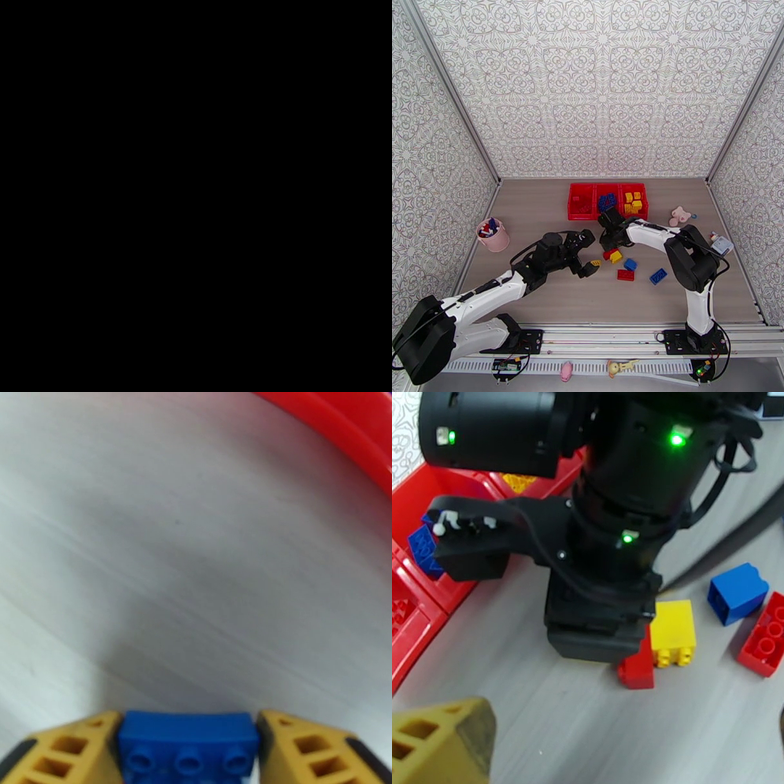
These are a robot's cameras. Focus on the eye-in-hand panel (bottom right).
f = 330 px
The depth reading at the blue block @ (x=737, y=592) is 24.8cm.
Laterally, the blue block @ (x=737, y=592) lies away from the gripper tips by 8.3cm to the right.
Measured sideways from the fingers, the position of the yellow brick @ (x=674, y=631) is 3.0cm to the right.
